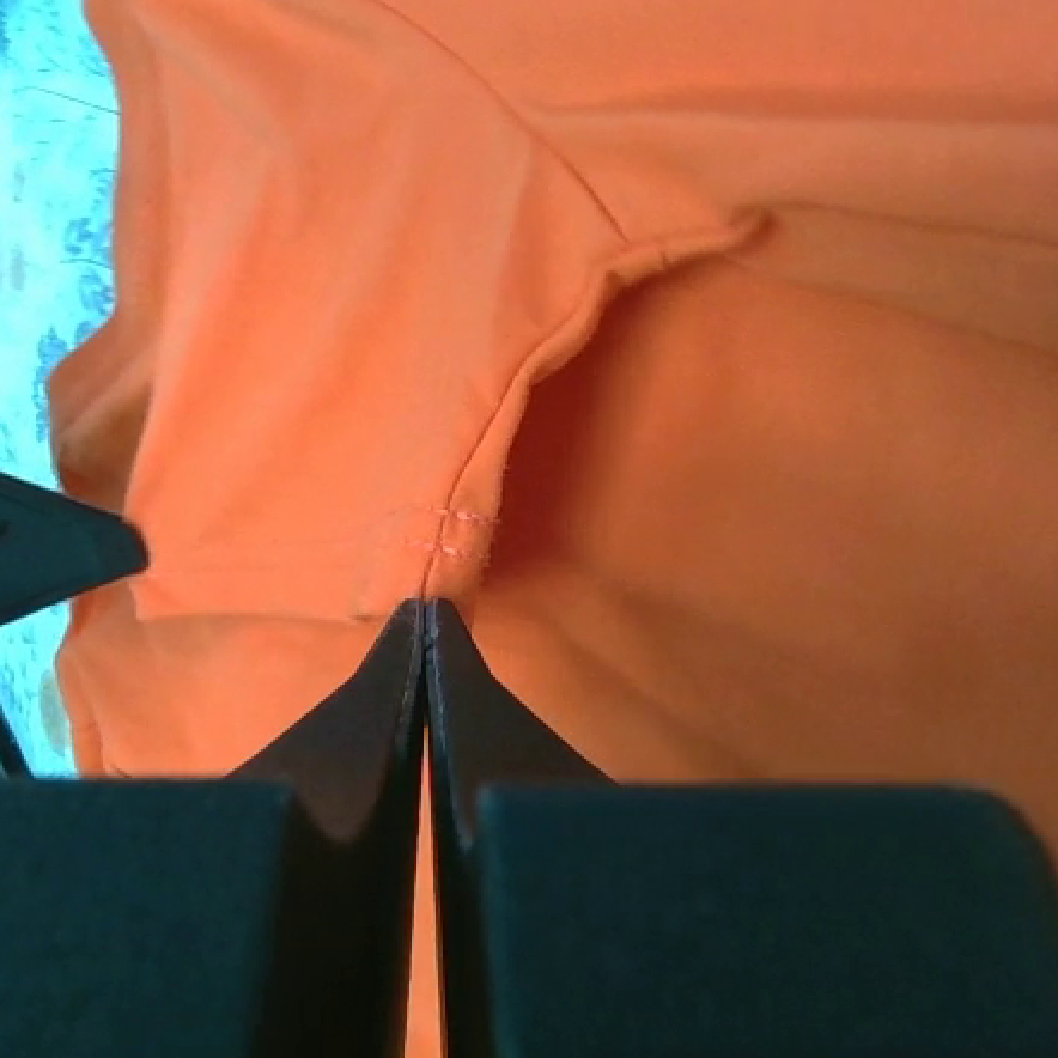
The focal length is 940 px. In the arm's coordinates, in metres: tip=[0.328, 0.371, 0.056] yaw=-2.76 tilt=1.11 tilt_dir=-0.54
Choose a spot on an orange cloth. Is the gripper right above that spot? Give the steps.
Orange cloth: at (819, 204)
Where the gripper would land: (580, 597)
Gap right in the image: about 0.048 m
Gap up in the image: about 0.060 m
Image right, in the arm's axes = (cos(yaw), sin(yaw)) = (cos(-2.76), sin(-2.76)) = (-0.928, -0.372)
Image up, in the arm's axes = (-sin(yaw), cos(yaw)) = (0.372, -0.928)
Move = gap right * image right + gap up * image up = 0.048 * (-0.928, -0.372) + 0.060 * (0.372, -0.928) = (-0.022, -0.074) m
Target = tip + move = (0.328, 0.371) + (-0.022, -0.074) = (0.306, 0.297) m
Length of the move = sqrt((-0.022)^2 + (-0.074)^2) = 0.077 m
Lined up (within 0.02 m)? 0.077 >= 0.02, so no
